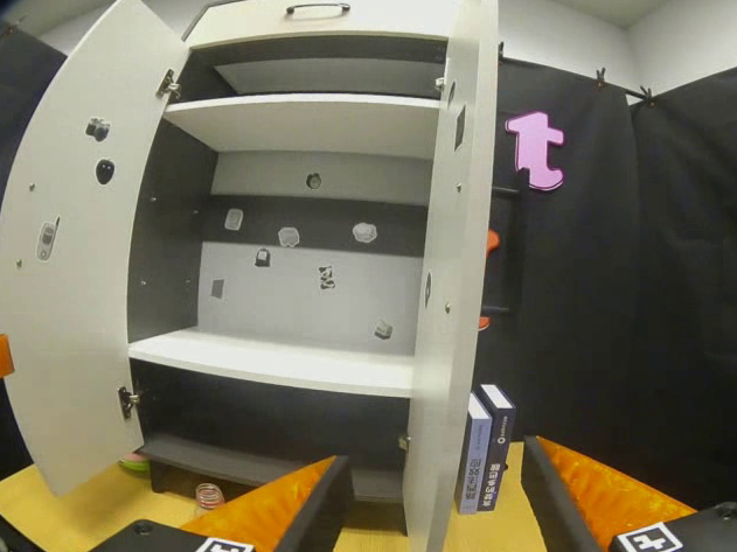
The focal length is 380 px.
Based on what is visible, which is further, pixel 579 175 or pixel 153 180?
pixel 579 175

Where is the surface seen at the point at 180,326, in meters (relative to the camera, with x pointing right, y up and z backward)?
(-0.383, -0.107, -0.681)

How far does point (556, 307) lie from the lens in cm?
90.0

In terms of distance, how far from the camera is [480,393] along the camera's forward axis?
26.41 inches

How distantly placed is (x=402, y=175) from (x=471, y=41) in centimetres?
48.8

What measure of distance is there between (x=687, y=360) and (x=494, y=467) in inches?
24.09

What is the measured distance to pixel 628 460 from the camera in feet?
2.49

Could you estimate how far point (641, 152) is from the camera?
0.90 metres

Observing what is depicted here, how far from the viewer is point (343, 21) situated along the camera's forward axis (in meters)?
0.47

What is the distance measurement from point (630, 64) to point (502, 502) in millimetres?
1790

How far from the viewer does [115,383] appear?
43.7cm

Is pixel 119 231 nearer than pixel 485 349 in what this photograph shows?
Yes

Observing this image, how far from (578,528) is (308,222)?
0.75 meters

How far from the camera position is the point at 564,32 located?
105.3cm

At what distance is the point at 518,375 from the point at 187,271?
2.794ft

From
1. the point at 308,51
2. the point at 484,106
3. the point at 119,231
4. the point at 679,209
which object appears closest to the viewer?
the point at 484,106

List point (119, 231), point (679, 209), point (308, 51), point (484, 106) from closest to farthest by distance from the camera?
point (484, 106) → point (119, 231) → point (308, 51) → point (679, 209)

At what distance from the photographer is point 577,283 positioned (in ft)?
2.94

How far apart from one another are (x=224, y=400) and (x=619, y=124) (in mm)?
1431

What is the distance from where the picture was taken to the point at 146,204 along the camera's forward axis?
0.52m

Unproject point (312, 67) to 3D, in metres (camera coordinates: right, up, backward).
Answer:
(-0.124, 0.454, -0.610)

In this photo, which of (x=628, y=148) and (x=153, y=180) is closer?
(x=153, y=180)

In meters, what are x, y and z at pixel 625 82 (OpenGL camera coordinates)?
(0.926, 0.871, -0.986)
